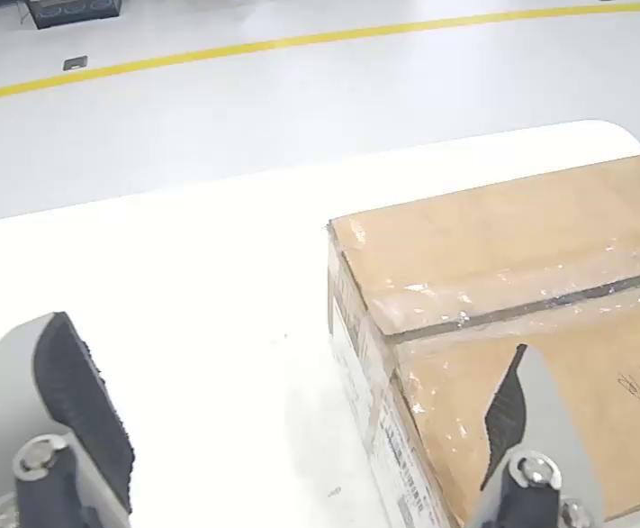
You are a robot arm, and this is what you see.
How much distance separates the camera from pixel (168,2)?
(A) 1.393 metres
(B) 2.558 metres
B
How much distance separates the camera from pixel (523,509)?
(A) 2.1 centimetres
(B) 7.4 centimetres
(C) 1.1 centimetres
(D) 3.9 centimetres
B
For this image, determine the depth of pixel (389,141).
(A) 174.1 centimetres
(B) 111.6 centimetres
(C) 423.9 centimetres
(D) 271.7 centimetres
A
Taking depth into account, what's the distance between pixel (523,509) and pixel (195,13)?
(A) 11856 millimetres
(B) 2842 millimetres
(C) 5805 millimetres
B
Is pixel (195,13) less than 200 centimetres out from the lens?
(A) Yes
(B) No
B
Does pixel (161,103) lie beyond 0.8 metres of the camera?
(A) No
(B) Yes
B
